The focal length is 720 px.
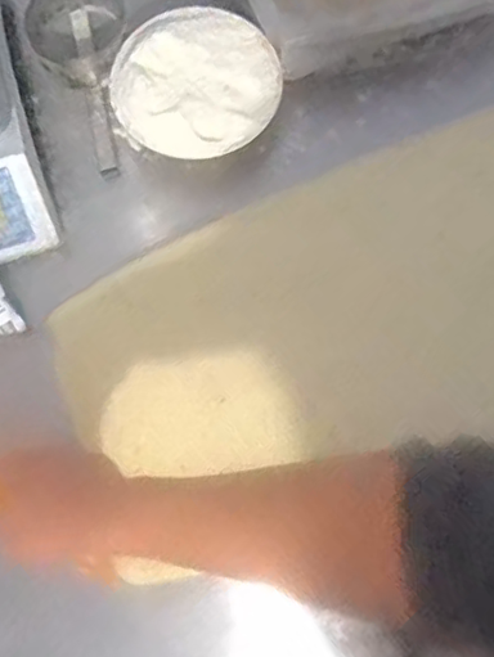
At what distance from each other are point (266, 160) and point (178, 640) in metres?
0.467

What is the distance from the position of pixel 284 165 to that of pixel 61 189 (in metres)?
0.232

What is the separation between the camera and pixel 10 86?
2.225ft

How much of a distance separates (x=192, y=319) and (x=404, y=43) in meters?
0.366

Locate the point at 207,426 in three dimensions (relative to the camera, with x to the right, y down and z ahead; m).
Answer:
(-0.036, 0.088, 0.677)

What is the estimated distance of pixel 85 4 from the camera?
2.442 ft

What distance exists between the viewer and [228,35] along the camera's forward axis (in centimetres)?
70.1

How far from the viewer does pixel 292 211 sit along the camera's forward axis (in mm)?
725

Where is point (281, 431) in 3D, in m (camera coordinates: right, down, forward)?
(0.031, 0.091, 0.665)

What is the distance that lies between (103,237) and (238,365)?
195 mm

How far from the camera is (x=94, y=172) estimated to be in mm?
742

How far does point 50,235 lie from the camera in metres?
0.700

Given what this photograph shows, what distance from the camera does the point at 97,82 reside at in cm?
72.5

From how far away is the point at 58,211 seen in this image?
724 millimetres

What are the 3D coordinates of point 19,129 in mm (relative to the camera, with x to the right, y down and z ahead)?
(-213, -187, 666)

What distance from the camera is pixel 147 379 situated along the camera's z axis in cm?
69.8

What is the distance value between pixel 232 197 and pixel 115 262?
139 mm

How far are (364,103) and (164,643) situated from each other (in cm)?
55.8
